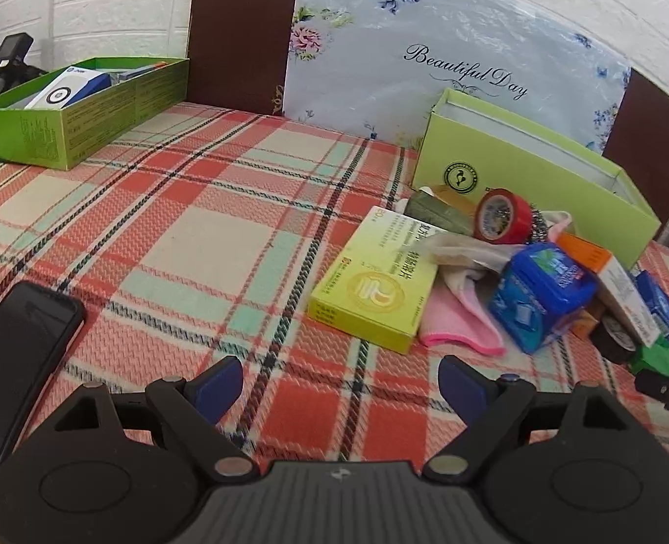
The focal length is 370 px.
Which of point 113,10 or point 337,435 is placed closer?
point 337,435

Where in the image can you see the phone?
[7,356]

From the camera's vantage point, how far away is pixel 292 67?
45.1 centimetres

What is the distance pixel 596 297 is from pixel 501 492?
0.27 metres

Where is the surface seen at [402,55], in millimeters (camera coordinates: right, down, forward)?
(89, -286, 416)

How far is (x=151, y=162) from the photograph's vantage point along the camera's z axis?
1.095ft

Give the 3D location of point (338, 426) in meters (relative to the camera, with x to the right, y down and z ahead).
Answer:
(0.002, 0.078, 0.173)

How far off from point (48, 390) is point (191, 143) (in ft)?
1.03

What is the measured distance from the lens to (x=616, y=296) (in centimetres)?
20.7

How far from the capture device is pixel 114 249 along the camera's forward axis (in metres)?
0.23

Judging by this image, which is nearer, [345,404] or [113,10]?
[345,404]

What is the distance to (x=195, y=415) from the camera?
7.7 cm

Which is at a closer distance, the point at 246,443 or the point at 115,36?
the point at 246,443

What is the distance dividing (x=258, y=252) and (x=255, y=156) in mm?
162

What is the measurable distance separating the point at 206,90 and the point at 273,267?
404mm

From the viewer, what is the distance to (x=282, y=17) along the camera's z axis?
40.8 centimetres

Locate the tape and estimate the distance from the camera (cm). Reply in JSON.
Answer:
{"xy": [502, 217], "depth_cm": 25.5}

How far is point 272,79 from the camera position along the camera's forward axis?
469 millimetres

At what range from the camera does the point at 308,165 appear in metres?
0.38
